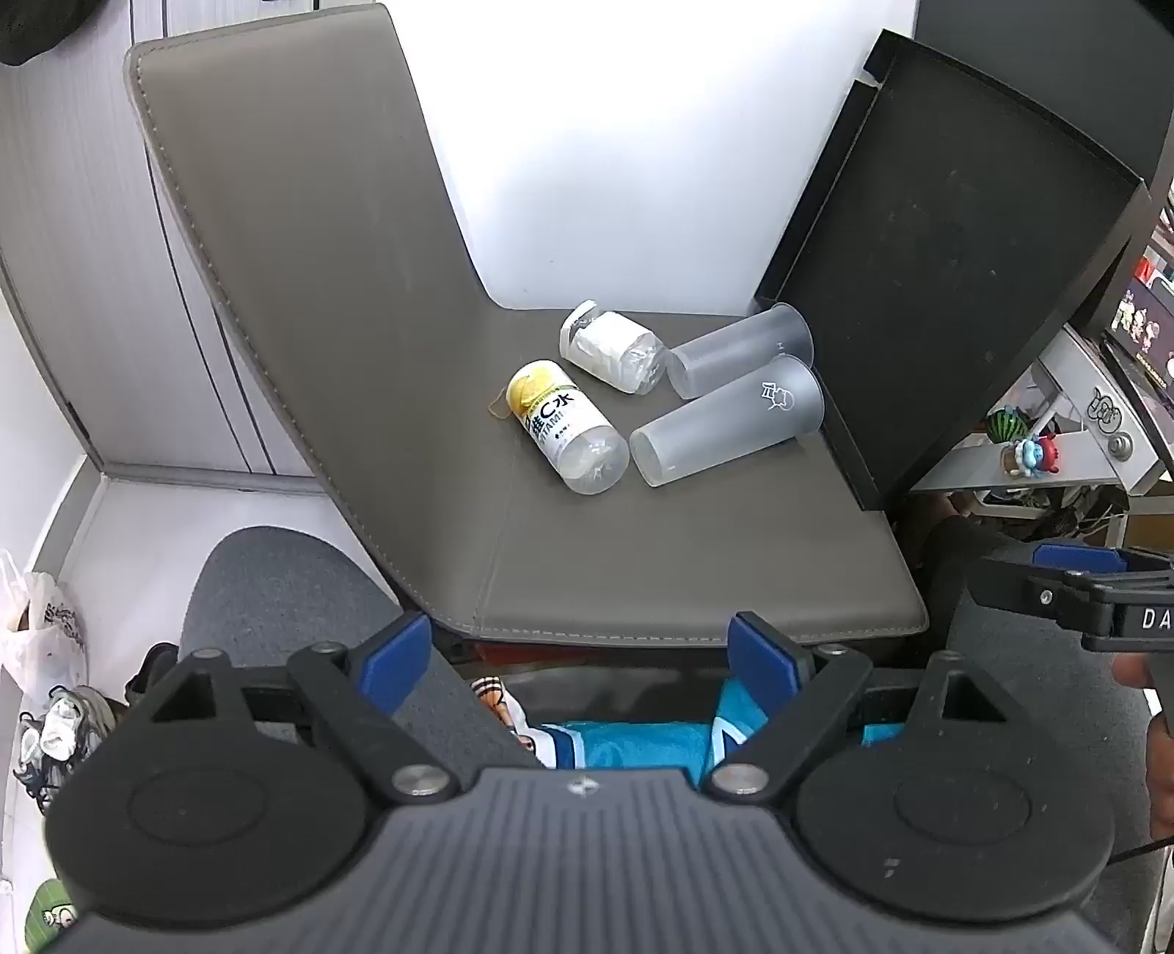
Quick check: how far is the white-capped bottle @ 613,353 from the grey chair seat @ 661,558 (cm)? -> 21.2
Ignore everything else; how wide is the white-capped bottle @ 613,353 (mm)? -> 68
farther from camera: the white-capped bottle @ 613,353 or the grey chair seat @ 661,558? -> white-capped bottle
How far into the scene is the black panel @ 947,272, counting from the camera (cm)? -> 39.6
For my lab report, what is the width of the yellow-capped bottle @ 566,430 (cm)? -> 5.9
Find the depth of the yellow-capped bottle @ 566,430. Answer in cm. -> 44.8
